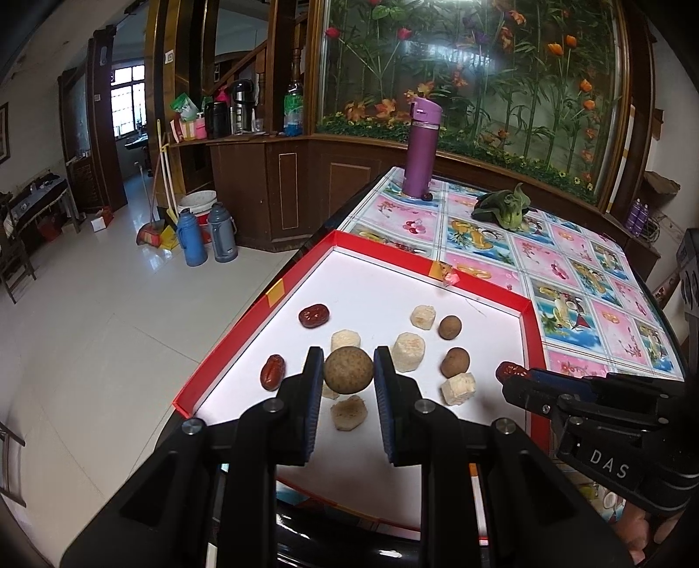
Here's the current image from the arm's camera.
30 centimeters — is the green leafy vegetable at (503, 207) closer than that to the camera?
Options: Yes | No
No
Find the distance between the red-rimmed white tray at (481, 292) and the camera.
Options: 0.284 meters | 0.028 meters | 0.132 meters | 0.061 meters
0.284 meters
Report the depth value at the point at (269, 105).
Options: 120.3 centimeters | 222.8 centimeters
120.3 centimeters
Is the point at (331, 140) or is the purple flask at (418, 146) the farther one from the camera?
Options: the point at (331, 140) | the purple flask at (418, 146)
the point at (331, 140)
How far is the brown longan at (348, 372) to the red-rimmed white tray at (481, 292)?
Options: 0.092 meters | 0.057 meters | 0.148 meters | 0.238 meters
0.238 meters
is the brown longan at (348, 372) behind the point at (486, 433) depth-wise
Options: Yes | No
Yes
